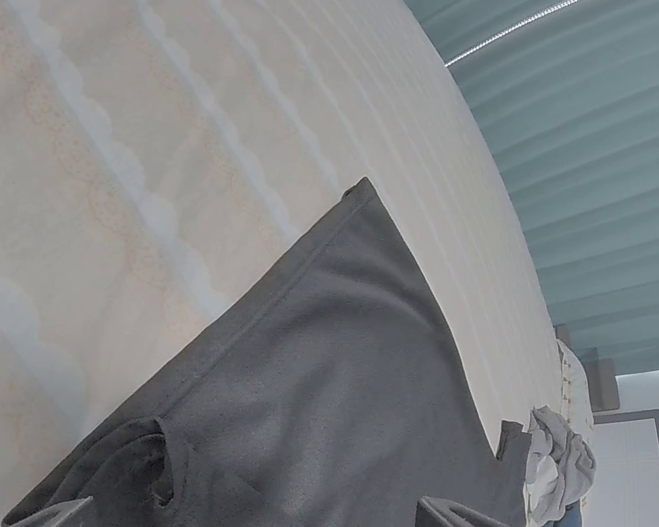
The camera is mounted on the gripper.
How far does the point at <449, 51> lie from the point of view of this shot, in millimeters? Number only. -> 1370
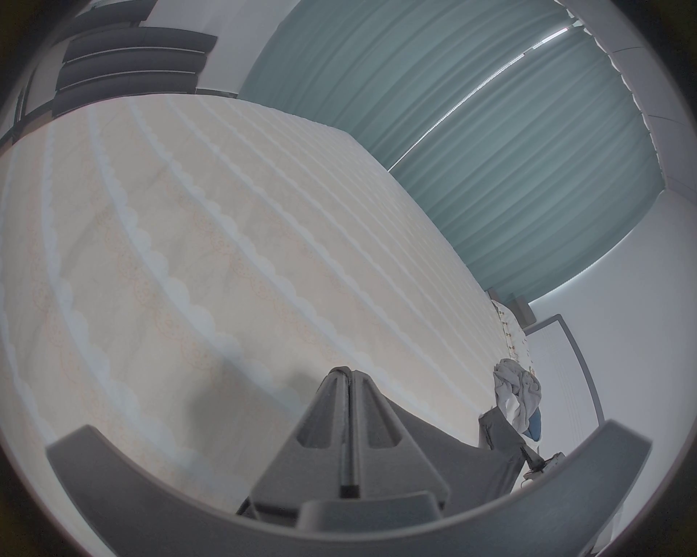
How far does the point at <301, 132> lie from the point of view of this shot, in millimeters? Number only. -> 461
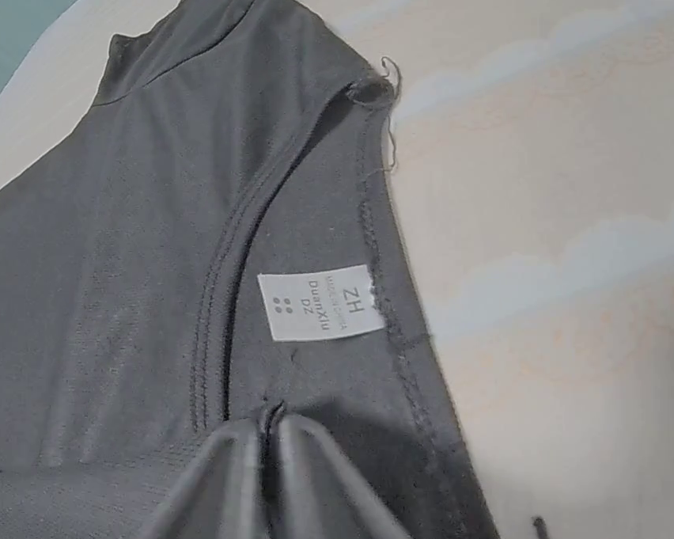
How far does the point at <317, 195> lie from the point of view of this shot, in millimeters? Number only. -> 138
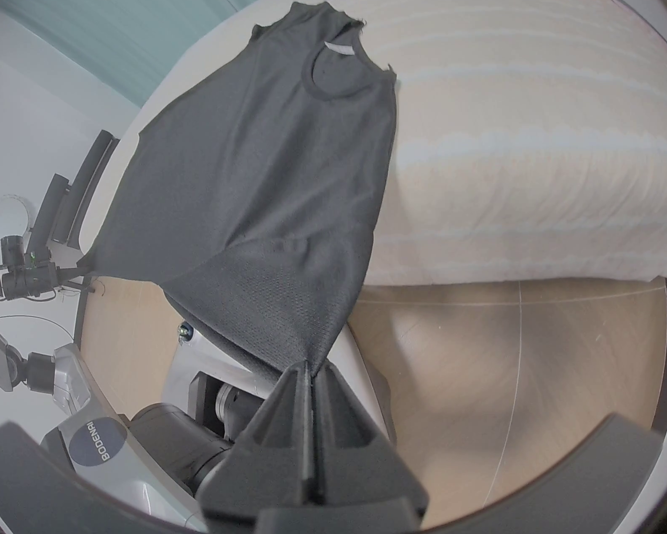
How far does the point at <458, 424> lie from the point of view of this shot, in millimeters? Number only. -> 392
